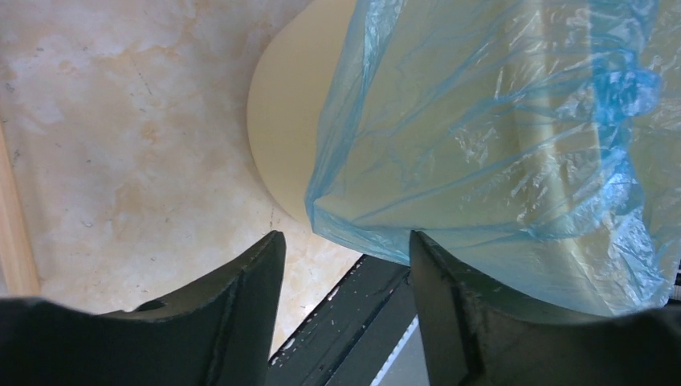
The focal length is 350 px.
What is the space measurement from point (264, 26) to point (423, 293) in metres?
0.275

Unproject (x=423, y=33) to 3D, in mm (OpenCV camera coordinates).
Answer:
(27, -56, 121)

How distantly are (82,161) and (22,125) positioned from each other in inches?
1.31

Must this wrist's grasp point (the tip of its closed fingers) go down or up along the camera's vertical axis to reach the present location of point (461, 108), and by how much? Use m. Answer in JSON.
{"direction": "up", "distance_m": 0.047}

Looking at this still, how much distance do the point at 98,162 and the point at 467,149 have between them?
229 mm

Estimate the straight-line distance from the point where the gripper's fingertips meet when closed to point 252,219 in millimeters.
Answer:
164

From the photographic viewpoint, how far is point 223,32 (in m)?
0.278

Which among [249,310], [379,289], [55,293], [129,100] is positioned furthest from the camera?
[379,289]

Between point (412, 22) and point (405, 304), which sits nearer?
point (412, 22)

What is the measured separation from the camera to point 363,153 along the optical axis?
5.70 inches

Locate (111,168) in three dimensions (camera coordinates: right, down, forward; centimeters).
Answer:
(-15.6, -1.6, 22.8)

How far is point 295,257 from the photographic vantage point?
32.1cm

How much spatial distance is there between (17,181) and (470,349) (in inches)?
9.97

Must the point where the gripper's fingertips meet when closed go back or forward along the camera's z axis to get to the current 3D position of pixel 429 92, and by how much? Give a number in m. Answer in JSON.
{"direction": "back", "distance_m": 0.028}

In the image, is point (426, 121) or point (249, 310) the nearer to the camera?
point (249, 310)

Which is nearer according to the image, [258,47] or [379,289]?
[258,47]

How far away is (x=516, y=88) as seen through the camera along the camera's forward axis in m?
0.102

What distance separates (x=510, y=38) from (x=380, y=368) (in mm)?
375

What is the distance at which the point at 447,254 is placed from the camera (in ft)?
0.368

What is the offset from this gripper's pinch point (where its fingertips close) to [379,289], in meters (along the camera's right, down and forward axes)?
(0.037, 0.088, 0.239)

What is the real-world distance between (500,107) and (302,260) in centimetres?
25.3

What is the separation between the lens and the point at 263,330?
0.110 metres

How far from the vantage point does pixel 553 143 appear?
10.1 cm

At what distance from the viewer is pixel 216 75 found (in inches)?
10.78

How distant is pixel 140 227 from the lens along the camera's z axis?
23.9 cm

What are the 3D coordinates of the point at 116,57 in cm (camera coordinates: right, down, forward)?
(-15.4, -9.1, 23.0)

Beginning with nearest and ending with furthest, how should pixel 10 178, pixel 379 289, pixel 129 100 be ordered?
1. pixel 10 178
2. pixel 129 100
3. pixel 379 289
